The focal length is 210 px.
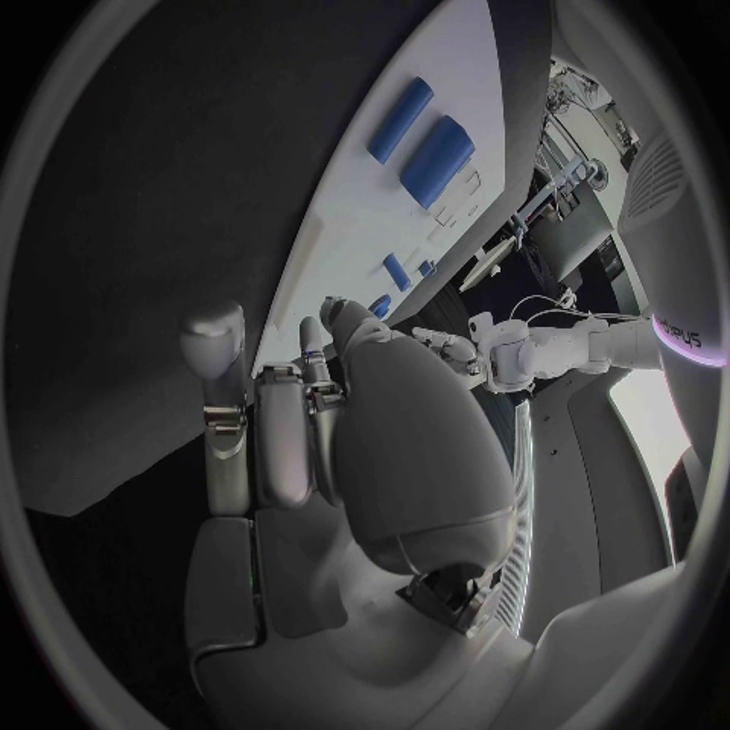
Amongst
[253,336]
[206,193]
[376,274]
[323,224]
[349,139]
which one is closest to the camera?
[206,193]

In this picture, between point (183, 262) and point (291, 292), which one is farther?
point (291, 292)

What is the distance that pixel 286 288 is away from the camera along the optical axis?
16.0 centimetres

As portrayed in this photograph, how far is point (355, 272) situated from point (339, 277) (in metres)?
0.024

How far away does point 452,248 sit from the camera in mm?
428

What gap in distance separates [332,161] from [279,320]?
0.387 feet

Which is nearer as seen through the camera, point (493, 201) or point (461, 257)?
point (493, 201)

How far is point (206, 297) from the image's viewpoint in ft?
0.394

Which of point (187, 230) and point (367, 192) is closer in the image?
point (187, 230)

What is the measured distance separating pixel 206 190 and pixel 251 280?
0.075 meters

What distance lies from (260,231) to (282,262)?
0.038m

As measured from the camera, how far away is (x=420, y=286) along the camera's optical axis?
519mm

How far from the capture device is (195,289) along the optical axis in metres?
0.107

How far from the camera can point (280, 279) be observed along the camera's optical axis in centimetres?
16.1

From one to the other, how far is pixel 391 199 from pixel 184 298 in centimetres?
17.8

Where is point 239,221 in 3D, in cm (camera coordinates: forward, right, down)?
(9.8, -7.1, -6.8)

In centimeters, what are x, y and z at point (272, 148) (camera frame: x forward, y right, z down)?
(7.7, -4.4, -8.8)

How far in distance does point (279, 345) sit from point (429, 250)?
27.6 cm

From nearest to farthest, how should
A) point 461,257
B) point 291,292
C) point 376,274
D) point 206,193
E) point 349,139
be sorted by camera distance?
point 206,193, point 349,139, point 291,292, point 376,274, point 461,257

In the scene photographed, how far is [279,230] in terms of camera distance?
12.6cm

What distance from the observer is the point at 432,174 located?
12.3 cm

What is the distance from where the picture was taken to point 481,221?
0.391 metres

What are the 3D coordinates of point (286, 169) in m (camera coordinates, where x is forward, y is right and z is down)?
(0.092, -0.041, -0.089)
